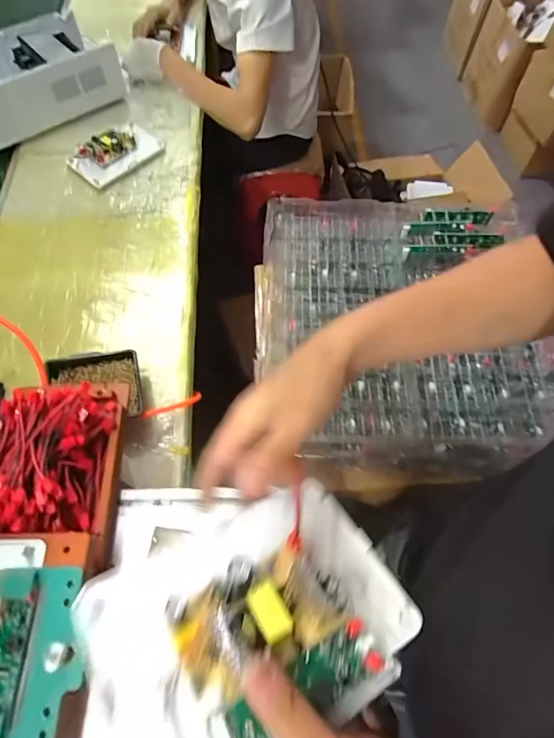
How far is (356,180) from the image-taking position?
1612 millimetres

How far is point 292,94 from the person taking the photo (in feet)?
3.809

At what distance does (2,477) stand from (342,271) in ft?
1.607

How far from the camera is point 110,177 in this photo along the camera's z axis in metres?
0.911

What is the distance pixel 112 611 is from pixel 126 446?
422 millimetres

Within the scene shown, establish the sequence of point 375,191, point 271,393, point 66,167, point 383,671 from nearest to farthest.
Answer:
1. point 383,671
2. point 271,393
3. point 66,167
4. point 375,191

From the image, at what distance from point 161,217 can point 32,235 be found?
0.246m

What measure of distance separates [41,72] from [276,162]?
679 mm

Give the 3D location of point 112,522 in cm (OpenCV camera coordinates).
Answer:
(-18.0, 16.8, 47.0)

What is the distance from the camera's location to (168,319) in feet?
2.533

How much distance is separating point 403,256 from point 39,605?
591mm

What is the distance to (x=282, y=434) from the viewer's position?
28.4 cm

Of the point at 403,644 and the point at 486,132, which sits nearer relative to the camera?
the point at 403,644

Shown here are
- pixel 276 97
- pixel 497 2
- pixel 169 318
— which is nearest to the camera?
pixel 169 318

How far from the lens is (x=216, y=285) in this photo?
1.292 meters

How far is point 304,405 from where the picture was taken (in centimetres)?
28.8

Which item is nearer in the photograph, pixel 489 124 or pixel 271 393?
pixel 271 393

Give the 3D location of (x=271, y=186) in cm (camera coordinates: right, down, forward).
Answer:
(-1.7, -61.0, 143.8)

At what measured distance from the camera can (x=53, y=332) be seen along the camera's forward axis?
760 mm

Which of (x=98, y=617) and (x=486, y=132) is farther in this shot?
(x=486, y=132)

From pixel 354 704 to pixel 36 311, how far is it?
0.766 metres

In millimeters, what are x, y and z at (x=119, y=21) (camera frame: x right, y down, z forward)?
(-437, -960, 1190)

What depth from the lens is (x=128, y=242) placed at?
853 mm
